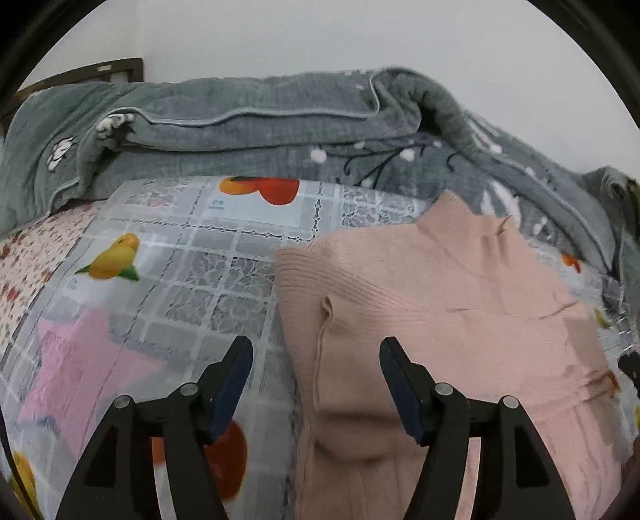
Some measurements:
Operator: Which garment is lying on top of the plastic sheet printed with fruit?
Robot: A pink knitted sweater is lying on the fruit-printed sheet.
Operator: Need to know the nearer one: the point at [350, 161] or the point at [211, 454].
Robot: point at [211, 454]
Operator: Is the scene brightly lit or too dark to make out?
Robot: Brightly lit
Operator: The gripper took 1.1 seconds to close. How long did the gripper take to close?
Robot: It took 1.1 seconds to close.
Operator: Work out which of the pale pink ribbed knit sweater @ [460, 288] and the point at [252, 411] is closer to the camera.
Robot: point at [252, 411]
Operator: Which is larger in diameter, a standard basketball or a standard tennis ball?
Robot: A basketball
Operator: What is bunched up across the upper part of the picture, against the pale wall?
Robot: It is a grey blanket with a light-coloured pattern.
